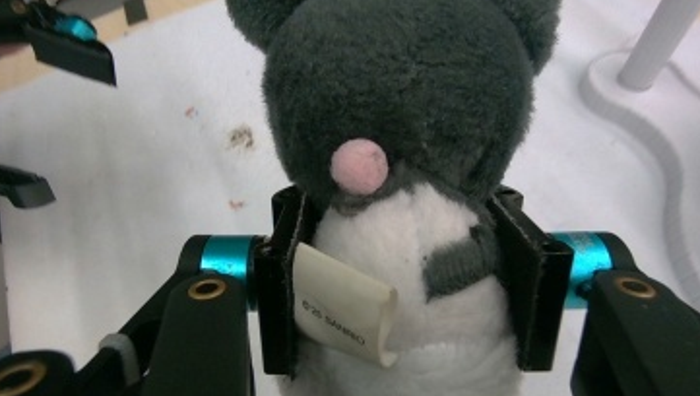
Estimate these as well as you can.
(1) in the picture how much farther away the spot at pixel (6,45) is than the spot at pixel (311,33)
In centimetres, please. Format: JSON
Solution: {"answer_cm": 14.2}
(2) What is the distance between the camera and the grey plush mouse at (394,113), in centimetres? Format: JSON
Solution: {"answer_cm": 6.7}
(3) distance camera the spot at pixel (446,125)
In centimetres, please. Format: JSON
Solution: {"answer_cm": 6.7}
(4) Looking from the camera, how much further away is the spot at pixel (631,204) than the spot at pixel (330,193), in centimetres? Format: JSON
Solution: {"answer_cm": 15.7}
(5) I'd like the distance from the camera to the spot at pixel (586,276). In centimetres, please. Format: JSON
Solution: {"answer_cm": 7.8}
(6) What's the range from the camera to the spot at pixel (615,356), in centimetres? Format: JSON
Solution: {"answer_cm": 6.1}
